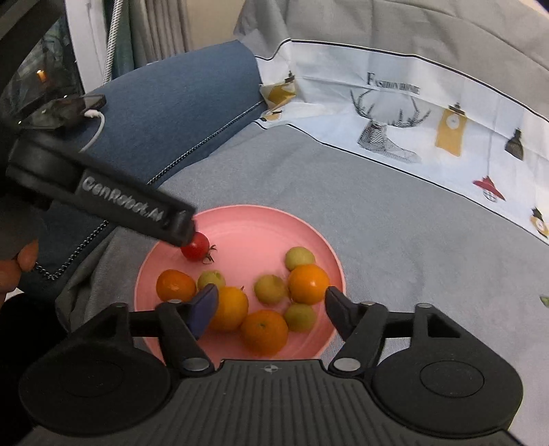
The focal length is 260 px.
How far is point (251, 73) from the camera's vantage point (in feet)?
1.432

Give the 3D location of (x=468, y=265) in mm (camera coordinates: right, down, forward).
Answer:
(248, 44, 254)

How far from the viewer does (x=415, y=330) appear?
0.070m

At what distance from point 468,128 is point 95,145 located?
2.090 ft

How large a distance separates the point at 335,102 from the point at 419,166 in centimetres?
24.6

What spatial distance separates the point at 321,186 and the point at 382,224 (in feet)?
0.332

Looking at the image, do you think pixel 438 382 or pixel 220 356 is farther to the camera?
pixel 220 356

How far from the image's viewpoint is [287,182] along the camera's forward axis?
0.358 metres

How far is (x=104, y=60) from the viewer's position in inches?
26.28

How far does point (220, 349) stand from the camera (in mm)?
203

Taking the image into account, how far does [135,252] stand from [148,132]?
15.2cm

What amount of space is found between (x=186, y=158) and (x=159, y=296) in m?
0.229

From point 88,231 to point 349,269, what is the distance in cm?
29.8

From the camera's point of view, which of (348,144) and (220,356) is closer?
(220,356)

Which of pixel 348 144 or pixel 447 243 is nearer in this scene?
pixel 447 243

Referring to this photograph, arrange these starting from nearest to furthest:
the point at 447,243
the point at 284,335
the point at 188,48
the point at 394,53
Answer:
the point at 284,335 → the point at 447,243 → the point at 394,53 → the point at 188,48

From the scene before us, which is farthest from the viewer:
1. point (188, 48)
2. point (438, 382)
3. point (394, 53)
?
point (188, 48)

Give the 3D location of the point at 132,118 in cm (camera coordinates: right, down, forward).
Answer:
(-17.3, -13.8, 26.3)

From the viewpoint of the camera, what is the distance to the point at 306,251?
0.252 metres

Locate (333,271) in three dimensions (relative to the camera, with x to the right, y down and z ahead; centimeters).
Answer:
(5.7, 3.9, 23.5)

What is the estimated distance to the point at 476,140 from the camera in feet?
1.271

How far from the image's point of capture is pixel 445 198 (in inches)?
13.16

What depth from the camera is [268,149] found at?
403 mm
